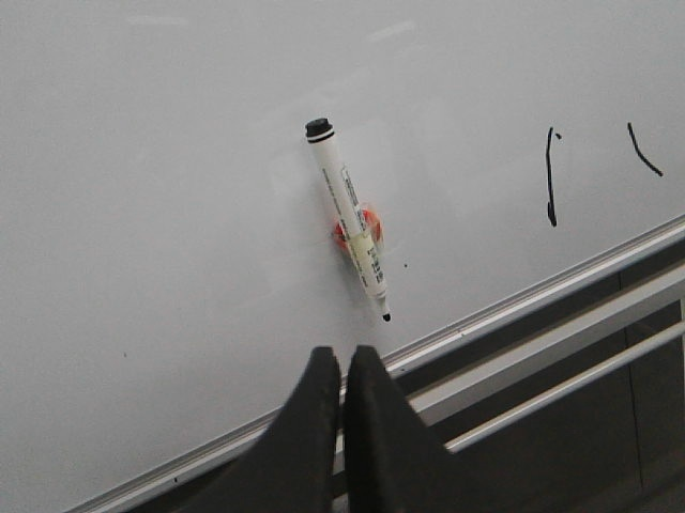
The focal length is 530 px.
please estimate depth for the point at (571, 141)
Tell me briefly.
The depth is 13.7 inches.
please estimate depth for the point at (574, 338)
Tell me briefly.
The depth is 15.8 inches.
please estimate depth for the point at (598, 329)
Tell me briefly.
The depth is 16.0 inches.
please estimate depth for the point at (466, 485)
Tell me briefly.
The depth is 2.7 inches.
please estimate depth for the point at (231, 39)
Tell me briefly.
The depth is 10.2 inches.
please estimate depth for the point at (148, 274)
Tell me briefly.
The depth is 11.3 inches.
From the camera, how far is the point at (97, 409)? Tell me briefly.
Roughly 11.9 inches.
